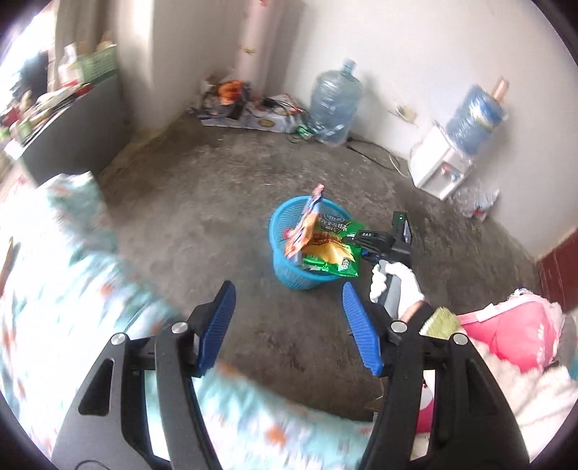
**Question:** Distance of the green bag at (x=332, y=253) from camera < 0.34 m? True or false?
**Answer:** false

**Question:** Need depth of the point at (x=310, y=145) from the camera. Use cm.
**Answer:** approx. 112.0 cm

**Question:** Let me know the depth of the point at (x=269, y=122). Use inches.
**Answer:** approx. 41.4 in

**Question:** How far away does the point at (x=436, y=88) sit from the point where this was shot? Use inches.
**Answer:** approx. 34.7 in

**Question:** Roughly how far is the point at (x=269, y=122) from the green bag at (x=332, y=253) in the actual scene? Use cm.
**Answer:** approx. 82.8 cm

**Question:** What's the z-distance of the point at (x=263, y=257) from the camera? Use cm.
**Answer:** approx. 73.6 cm

